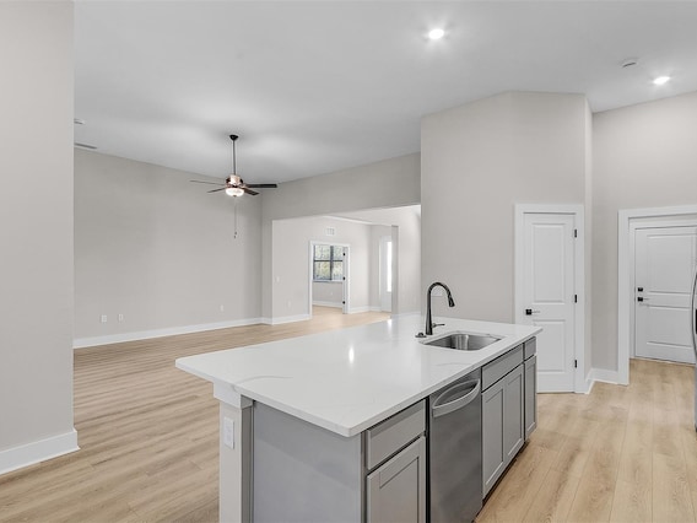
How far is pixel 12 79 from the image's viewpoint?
2494mm

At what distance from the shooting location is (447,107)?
456cm

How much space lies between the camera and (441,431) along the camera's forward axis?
5.48ft

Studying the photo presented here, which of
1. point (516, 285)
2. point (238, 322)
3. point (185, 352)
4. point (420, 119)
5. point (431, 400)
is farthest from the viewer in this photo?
point (238, 322)

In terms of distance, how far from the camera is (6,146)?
8.12ft

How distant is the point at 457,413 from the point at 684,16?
3.44 metres

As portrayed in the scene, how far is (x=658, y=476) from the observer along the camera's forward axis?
2.54 meters

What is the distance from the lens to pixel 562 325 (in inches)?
166

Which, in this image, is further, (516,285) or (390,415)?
(516,285)

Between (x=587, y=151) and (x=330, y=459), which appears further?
(x=587, y=151)

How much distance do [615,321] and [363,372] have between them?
4128mm

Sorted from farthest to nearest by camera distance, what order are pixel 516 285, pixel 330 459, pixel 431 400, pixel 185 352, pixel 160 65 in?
1. pixel 185 352
2. pixel 516 285
3. pixel 160 65
4. pixel 431 400
5. pixel 330 459

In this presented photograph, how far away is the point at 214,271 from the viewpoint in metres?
8.00

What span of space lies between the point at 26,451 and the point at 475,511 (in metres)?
2.88

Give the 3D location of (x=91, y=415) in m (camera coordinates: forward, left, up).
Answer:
(3.44, 2.36, -1.41)

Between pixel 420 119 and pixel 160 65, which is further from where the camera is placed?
pixel 420 119

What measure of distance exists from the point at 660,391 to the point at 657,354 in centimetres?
164

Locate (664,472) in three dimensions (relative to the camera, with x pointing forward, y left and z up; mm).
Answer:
(2593, -2123, -1414)

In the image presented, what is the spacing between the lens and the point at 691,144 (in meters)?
4.11

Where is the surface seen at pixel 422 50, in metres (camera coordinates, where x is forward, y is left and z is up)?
(3.35, -0.65, 1.85)

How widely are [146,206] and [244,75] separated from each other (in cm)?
424

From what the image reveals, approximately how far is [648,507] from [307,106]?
4564 mm

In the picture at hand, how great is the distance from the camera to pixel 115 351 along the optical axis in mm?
5936
